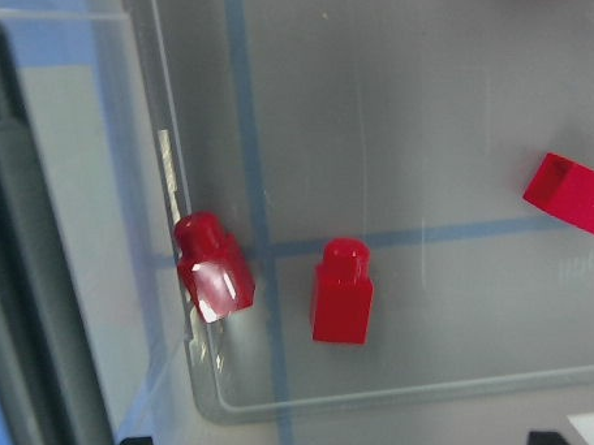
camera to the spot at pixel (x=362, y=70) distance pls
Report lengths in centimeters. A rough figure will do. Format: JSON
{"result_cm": 34}
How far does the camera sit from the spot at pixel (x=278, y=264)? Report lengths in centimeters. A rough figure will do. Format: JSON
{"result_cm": 37}
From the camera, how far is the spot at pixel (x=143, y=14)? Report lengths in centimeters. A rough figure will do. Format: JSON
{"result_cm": 33}
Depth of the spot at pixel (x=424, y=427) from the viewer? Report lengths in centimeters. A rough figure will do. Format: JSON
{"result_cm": 41}
